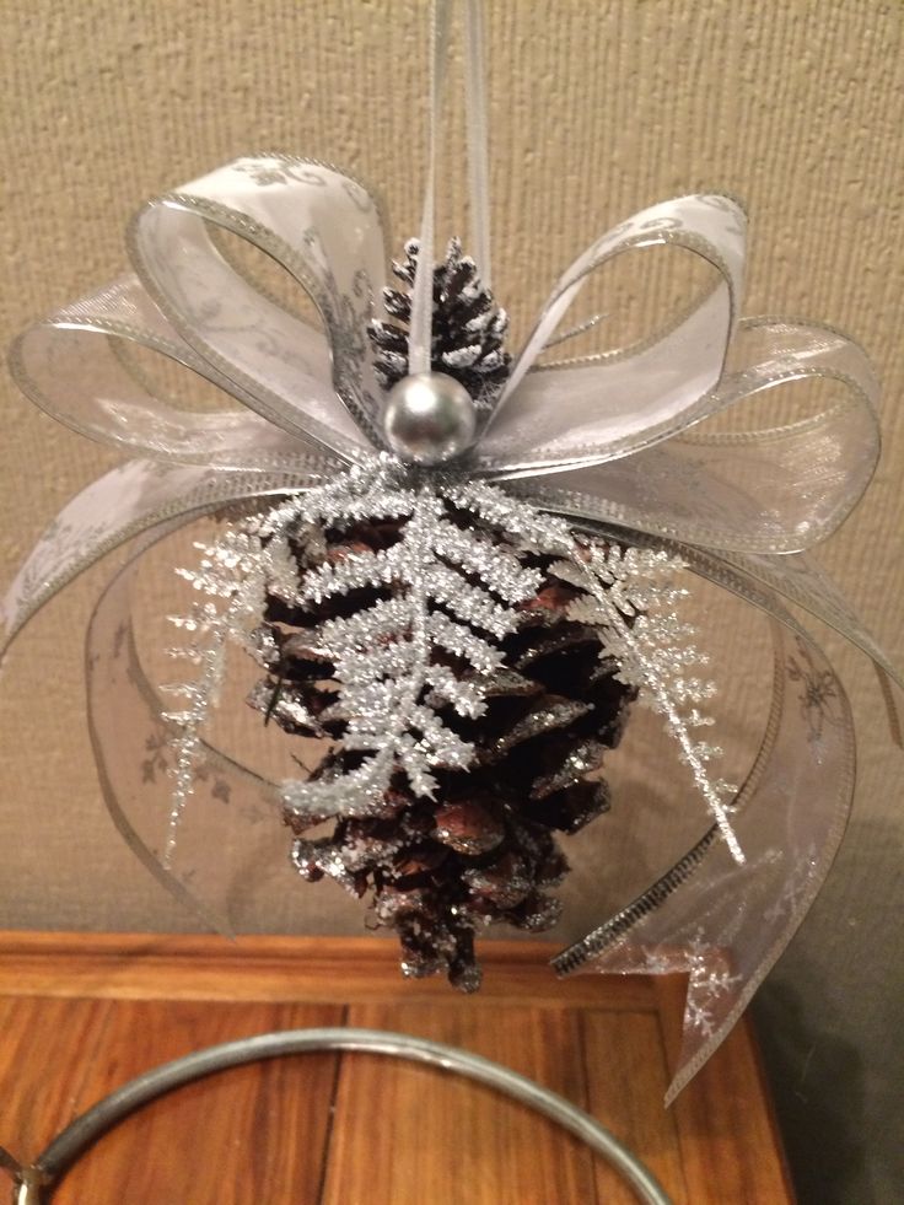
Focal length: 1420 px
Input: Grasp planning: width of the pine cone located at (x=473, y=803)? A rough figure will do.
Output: 7 cm.
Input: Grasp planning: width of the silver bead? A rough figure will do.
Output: 2 cm.
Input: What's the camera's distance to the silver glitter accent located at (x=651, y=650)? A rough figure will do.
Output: 28 cm.
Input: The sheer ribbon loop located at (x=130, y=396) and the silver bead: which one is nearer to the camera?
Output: The silver bead.
